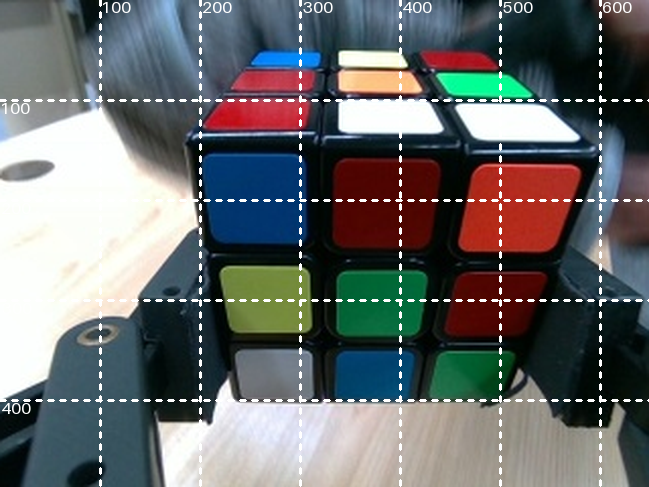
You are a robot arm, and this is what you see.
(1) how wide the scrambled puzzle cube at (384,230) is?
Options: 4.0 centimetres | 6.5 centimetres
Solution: 6.5 centimetres
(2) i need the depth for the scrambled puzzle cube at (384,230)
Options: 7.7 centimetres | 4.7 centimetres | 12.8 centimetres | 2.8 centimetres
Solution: 7.7 centimetres
